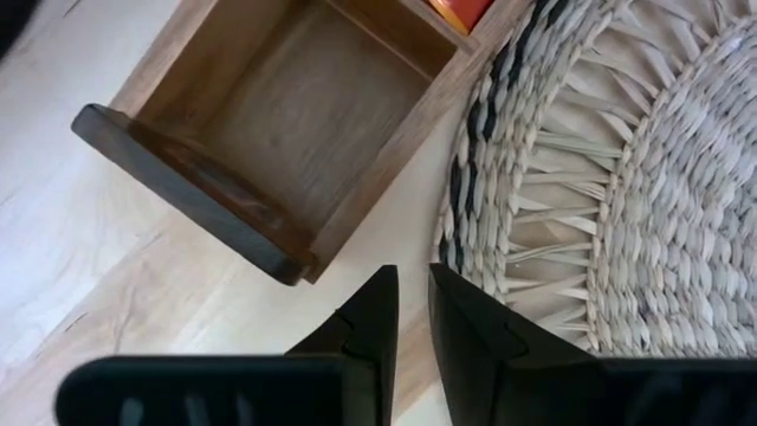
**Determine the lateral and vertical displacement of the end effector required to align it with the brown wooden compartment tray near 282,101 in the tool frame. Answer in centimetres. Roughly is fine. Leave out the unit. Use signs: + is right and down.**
(-5, -5)

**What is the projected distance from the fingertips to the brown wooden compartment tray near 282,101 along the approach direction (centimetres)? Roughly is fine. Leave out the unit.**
6

